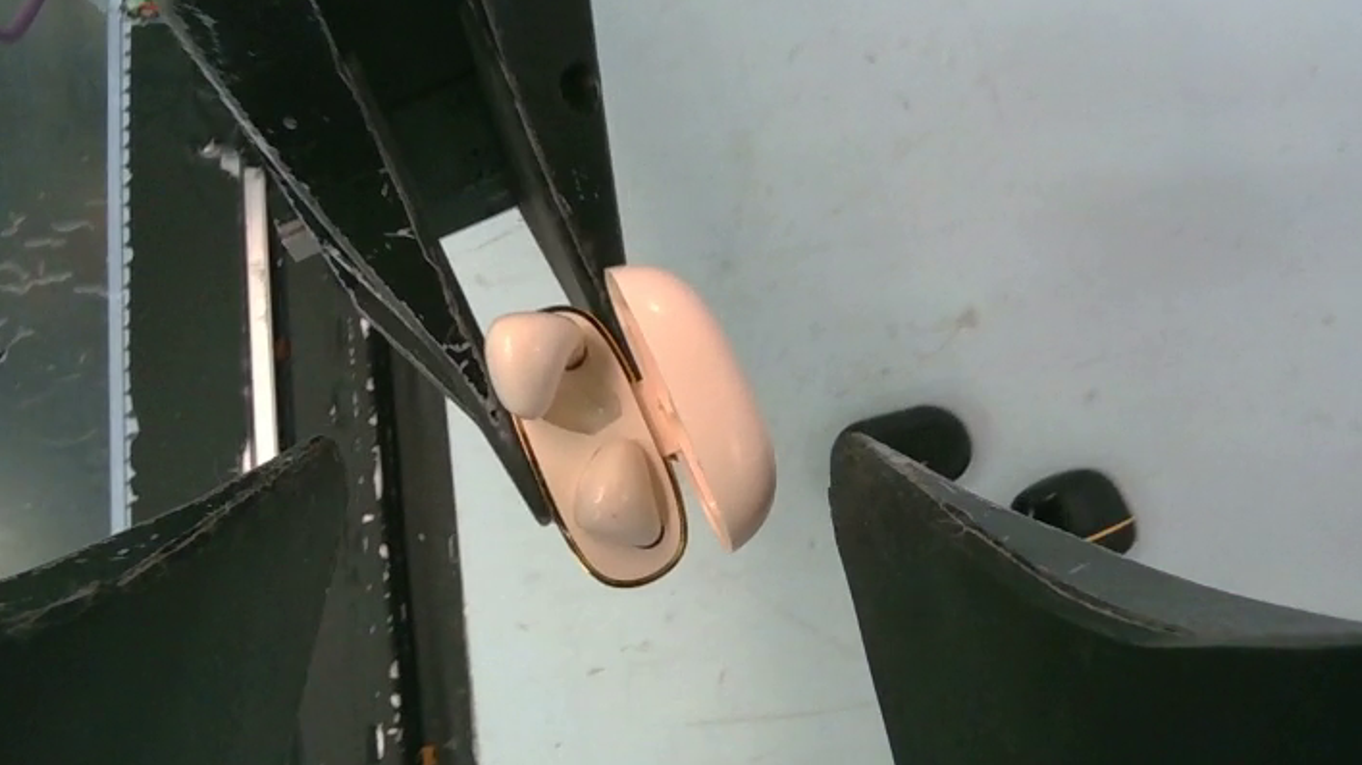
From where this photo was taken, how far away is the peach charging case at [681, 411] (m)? approx. 0.133 metres
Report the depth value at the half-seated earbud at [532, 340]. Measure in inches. approx. 5.3 inches
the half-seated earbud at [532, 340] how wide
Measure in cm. approx. 1.4 centimetres
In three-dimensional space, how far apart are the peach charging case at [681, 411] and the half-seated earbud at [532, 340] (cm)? approx. 2.7 centimetres
